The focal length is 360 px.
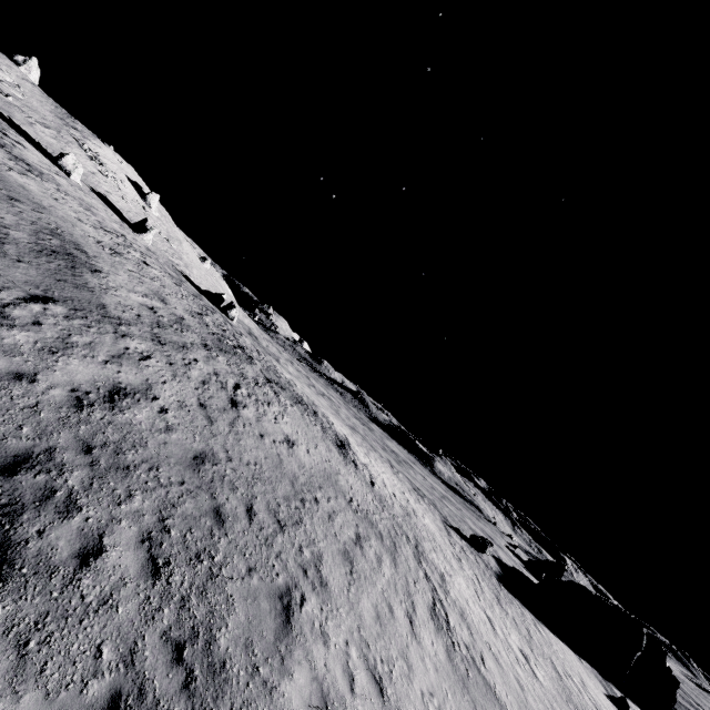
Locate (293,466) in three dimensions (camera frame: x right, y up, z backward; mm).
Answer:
(-2400, -4345, -13836)

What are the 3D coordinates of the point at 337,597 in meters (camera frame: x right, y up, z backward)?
(-0.45, -6.37, -9.34)

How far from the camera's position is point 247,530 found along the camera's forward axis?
865 cm

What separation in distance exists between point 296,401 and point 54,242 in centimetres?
1512

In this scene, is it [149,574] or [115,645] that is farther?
[149,574]

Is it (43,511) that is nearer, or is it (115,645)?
(115,645)

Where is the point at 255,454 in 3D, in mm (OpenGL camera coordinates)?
(-3391, -3391, -12125)

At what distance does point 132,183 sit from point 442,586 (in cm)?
7250

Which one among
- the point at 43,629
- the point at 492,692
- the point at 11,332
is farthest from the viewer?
the point at 492,692

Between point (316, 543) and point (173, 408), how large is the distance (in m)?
5.85

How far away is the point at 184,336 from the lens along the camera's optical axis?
16641 millimetres

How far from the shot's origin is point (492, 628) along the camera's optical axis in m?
18.5

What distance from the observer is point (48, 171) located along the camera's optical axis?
91.0 ft

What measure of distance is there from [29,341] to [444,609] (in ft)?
56.3

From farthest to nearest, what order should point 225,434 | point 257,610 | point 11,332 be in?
point 225,434, point 11,332, point 257,610

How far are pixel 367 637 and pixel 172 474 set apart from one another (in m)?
6.43

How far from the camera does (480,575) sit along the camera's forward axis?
26438mm

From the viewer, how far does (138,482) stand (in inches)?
289

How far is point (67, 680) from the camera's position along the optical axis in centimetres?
420

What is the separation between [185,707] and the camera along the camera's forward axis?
4852mm

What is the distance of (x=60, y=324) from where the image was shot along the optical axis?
953 cm

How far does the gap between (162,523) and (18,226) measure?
1220 cm

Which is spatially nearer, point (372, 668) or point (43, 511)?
point (43, 511)
